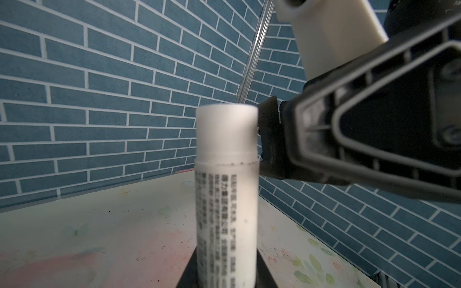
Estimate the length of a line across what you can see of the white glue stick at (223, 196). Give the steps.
True span ≈ 2.2 cm
Edge pixels: (196, 196), (257, 196)
Span in the image = 257 - 196 = 61 px
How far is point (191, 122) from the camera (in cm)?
64.4
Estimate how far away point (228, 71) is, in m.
0.666
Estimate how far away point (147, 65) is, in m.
0.446
